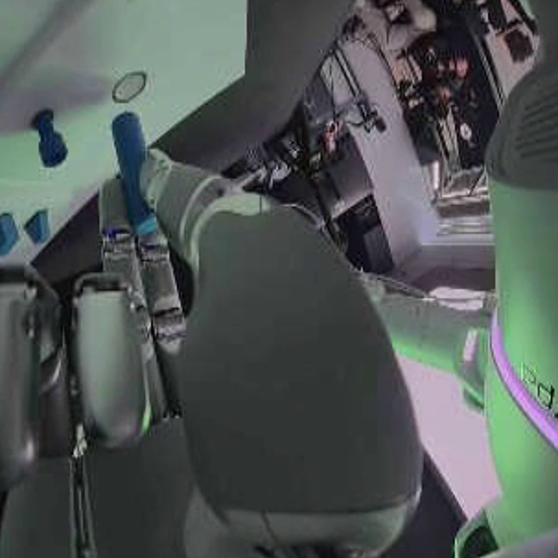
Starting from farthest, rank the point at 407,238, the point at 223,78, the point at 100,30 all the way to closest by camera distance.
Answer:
the point at 407,238 > the point at 223,78 > the point at 100,30

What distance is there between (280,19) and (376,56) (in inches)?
113.47

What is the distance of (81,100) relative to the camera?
0.082 metres

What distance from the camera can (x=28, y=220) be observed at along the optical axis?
0.121 metres

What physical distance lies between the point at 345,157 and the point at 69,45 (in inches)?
61.70

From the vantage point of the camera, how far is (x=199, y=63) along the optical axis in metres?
0.140

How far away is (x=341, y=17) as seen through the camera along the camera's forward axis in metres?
0.207

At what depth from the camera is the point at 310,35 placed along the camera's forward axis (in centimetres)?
21.0

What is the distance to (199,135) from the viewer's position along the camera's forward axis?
27.8 cm

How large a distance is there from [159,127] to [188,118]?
4.0cm

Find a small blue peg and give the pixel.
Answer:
(129, 166)

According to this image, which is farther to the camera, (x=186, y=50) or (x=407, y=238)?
(x=407, y=238)

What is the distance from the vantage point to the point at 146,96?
12.6cm

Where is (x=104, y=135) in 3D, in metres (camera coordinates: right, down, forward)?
(-0.113, -0.079, 0.125)

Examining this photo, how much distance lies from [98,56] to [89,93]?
0.021 meters

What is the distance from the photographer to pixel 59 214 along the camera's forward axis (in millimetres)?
167

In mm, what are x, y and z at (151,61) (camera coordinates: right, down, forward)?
(-63, -97, 102)

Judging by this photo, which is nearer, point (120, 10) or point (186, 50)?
point (120, 10)
